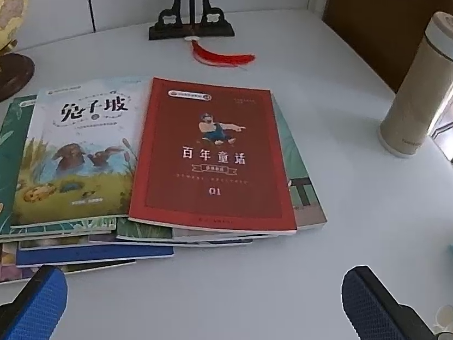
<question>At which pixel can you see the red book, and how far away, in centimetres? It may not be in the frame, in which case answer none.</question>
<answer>[212, 158], 37.2 centimetres</answer>
